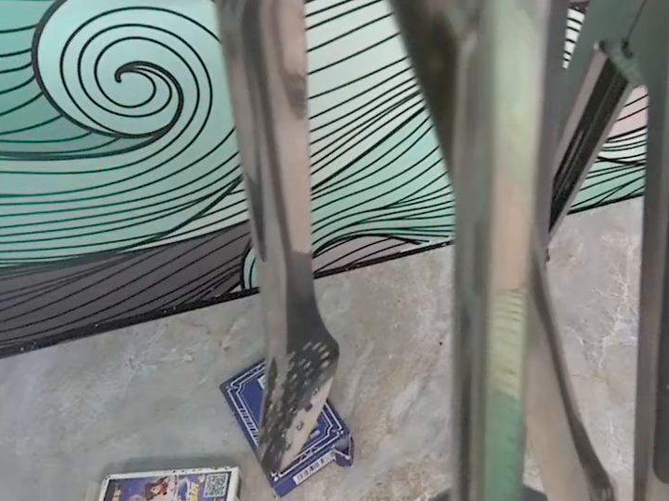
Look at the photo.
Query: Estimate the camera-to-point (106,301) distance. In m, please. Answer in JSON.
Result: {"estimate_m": 0.588}
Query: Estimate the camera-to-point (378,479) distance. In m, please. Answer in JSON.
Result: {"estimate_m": 0.439}
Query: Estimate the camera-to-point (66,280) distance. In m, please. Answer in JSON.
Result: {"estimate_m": 0.567}
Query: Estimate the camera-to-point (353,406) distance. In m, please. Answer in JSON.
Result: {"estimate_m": 0.478}
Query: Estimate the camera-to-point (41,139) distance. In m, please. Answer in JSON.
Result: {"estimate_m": 0.481}
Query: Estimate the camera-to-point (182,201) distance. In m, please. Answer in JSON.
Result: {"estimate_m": 0.527}
